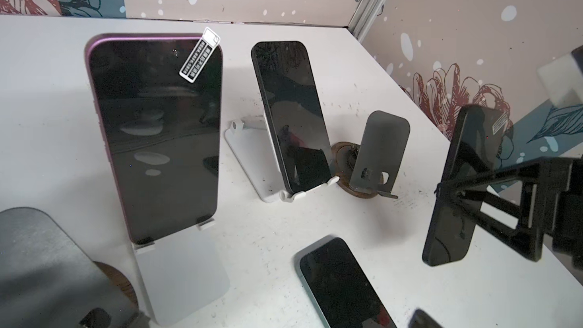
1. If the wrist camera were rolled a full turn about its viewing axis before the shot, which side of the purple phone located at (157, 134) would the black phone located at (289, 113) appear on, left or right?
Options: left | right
right
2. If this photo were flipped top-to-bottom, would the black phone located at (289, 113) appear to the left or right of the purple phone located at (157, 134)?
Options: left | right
right
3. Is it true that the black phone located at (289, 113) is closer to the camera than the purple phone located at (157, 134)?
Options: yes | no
no
